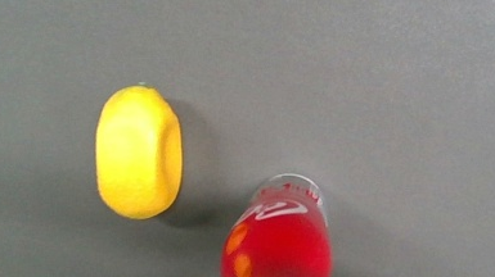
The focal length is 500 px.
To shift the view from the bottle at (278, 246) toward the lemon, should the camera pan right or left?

left

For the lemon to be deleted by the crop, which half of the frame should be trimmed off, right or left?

left

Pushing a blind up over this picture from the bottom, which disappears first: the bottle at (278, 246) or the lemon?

the bottle

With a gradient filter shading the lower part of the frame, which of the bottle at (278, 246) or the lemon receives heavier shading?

the bottle

